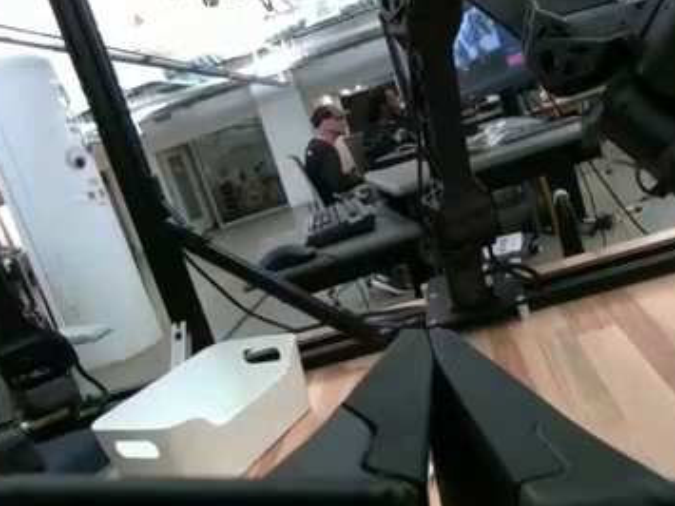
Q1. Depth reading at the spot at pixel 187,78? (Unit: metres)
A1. 5.50 m

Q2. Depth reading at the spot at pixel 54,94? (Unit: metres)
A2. 4.53 m

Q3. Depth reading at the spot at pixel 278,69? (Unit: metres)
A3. 5.57 m

